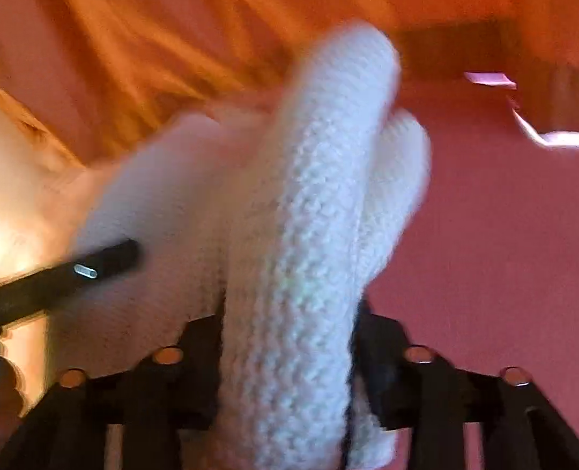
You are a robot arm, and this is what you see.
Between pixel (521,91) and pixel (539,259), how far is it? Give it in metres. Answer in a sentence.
A straight line from pixel (539,259) to pixel (521,91) would be 0.17 m long.
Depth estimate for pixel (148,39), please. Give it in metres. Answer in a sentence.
The range from the camera to pixel (148,39) is 0.34 m.
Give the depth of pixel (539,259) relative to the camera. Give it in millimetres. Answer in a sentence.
Looking through the camera, pixel (539,259) is about 157 mm away.
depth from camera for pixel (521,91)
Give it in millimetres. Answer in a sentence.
The camera sees pixel (521,91) at a depth of 226 mm.
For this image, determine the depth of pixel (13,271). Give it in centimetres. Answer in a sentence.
In this image, the depth of pixel (13,271) is roughly 44 cm.
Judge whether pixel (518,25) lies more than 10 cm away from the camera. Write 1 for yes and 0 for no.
1
